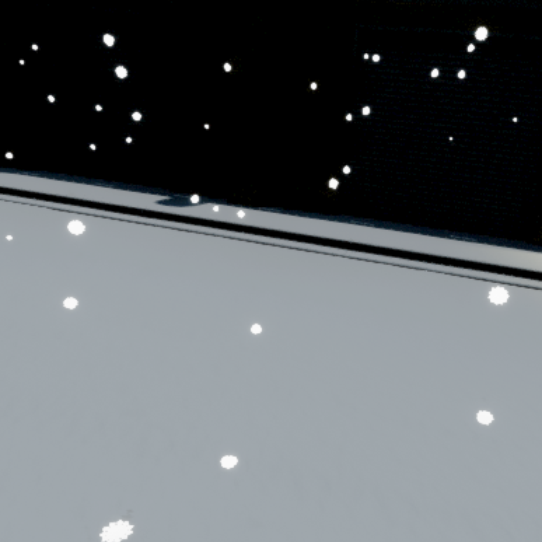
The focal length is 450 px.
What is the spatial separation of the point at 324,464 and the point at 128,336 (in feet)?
9.58

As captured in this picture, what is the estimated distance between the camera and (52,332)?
210 inches

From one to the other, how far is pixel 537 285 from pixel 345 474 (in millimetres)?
6746

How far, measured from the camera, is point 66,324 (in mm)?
5570

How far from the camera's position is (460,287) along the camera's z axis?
788cm

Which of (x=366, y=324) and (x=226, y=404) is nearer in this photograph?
(x=226, y=404)

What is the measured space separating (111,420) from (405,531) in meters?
2.50

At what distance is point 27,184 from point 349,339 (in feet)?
36.1

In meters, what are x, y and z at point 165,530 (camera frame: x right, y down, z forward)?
(-0.66, 1.66, 2.79)

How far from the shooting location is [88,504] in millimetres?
2963

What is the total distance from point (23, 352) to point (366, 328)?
3966 millimetres

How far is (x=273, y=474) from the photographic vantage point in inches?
129

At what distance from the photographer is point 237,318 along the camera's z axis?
19.7 feet

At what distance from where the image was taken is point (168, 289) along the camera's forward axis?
6893 millimetres

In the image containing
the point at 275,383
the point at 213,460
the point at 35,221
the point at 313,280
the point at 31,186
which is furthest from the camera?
the point at 31,186

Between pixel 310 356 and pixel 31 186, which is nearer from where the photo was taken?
pixel 310 356

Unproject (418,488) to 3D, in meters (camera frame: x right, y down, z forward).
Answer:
(1.11, 1.65, 3.14)

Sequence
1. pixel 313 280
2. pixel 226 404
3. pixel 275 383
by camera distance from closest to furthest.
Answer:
pixel 226 404 < pixel 275 383 < pixel 313 280

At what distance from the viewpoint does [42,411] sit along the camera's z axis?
3.93m

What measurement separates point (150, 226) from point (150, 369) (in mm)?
6508

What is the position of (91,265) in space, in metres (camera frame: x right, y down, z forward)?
(-2.88, -0.03, 7.74)

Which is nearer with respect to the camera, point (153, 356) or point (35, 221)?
point (153, 356)

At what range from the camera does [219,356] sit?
498 cm
